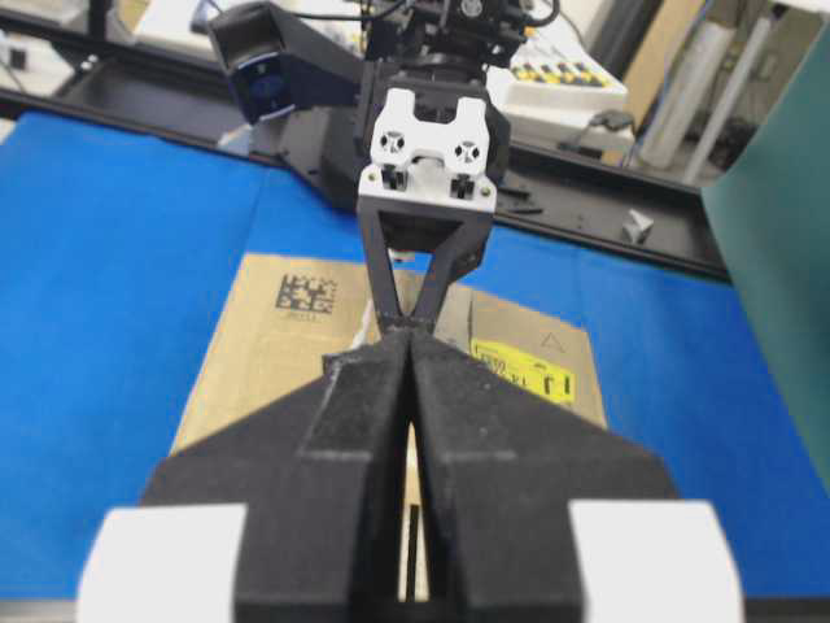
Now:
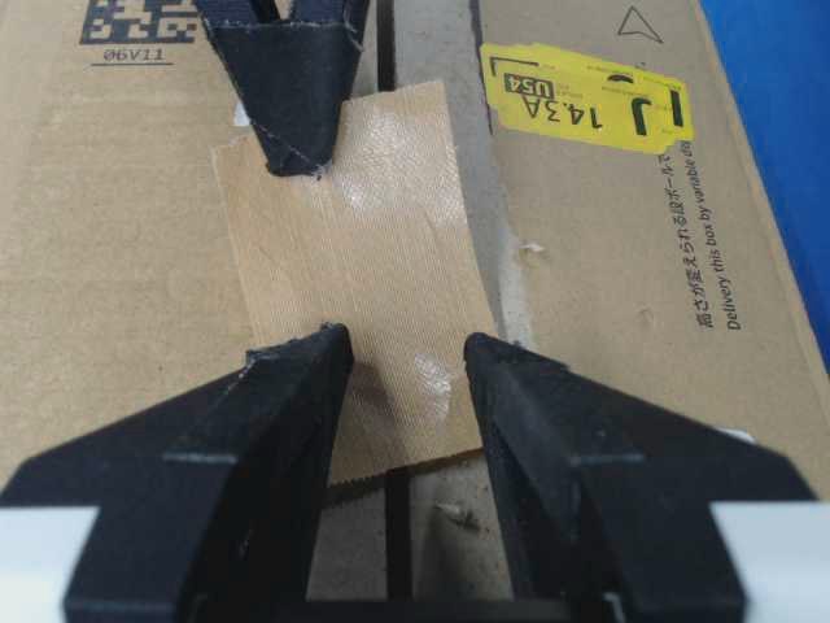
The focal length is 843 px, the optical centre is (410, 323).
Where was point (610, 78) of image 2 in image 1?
[534, 365]
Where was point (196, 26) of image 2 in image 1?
[333, 306]
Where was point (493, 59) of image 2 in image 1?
[477, 345]
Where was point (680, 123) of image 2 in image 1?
[568, 392]
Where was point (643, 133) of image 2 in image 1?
[548, 393]
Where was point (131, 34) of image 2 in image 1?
[301, 306]
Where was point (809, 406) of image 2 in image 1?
hidden
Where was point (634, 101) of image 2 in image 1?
[545, 378]
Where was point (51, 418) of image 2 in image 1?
hidden
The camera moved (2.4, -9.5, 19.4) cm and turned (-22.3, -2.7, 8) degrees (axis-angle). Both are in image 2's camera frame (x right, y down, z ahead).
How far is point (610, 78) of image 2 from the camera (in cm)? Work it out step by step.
Match in image 1: (534, 365)
Lens distortion: small
Without the rotation = (534, 365) rotated by (22.3, 2.7, -8) degrees = (565, 3)
Parallax in y = 3 − 78 = -75 px
Pixels from centre = 3 − 323 = -320 px
Depth = (focal length × move down − pixels from centre × move ahead) / parallax = (843 × (-9.5) − (-320) × 19.4) / (-75) = (-8008.5 − (-6208)) / (-75) = -1800.5 / (-75) = 24.0 cm
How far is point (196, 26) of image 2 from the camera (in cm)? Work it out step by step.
Match in image 1: (333, 306)
Lens distortion: small
Without the rotation = (333, 306) rotated by (22.3, 2.7, -8) degrees = (342, -31)
Parallax in x = 342 − 196 = 146 px
Pixels from centre = 342 − 410 = -68 px
Depth = (focal length × move right − pixels from centre × move ahead) / parallax = (843 × 2.4 − (-68) × 19.4) / 146 = (2023.2 − (-1319.2)) / 146 = 3342.4 / 146 = 22.9 cm
